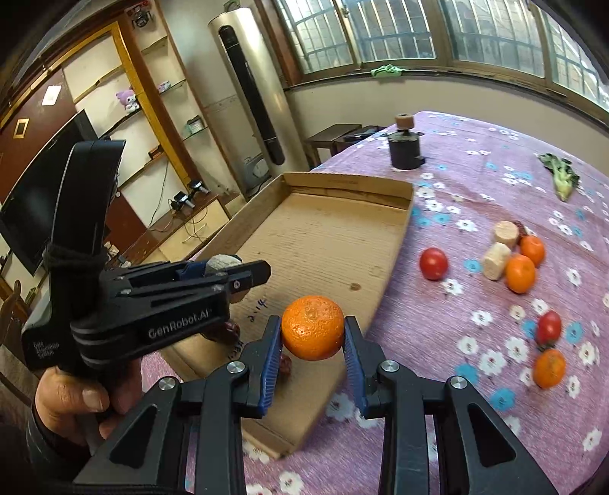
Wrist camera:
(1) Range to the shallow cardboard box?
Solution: around 11.0 in
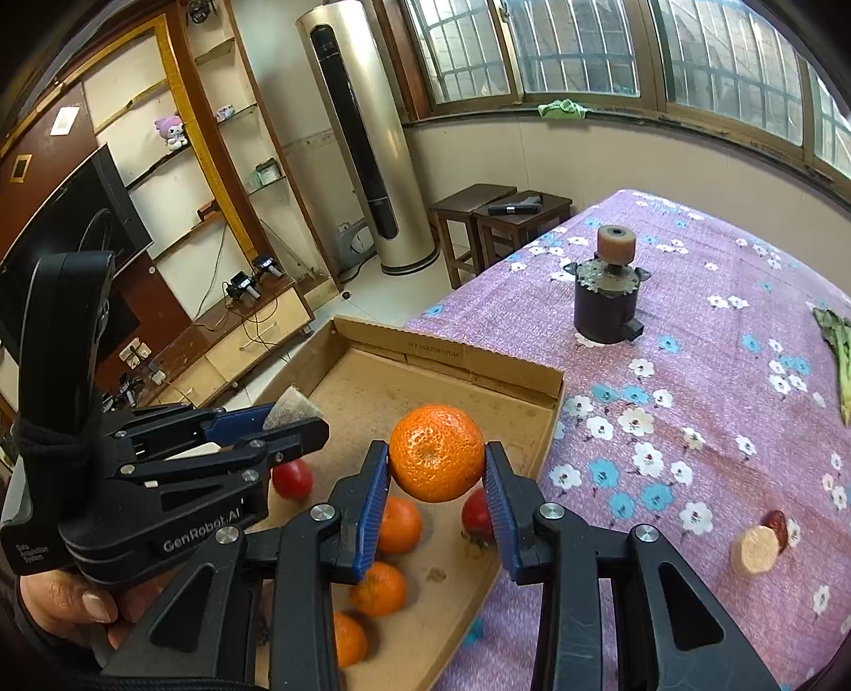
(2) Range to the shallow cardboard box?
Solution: around 11.0 in
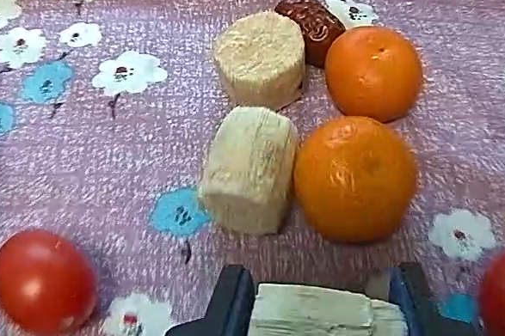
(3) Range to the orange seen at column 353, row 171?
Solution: around 5.7 in
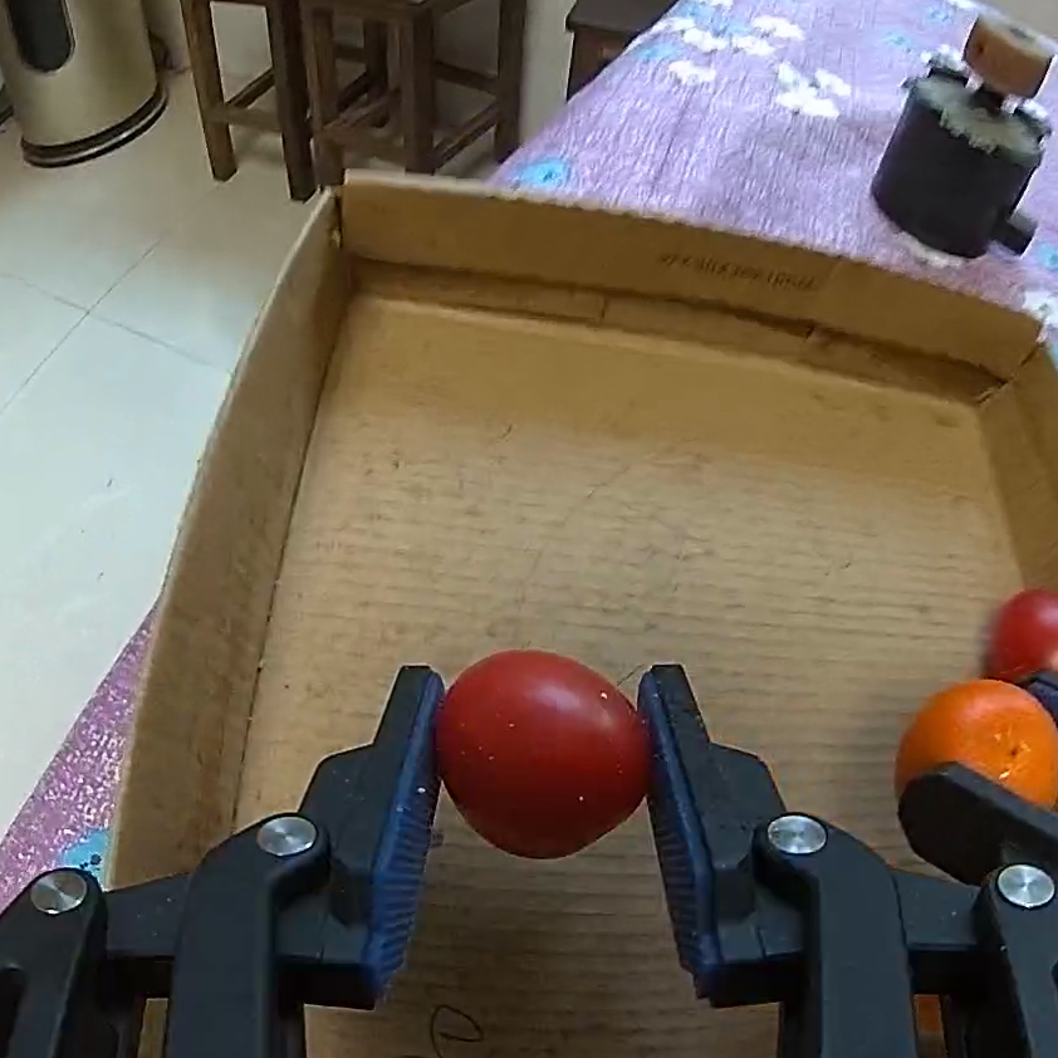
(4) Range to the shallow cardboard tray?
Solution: around 7.3 in
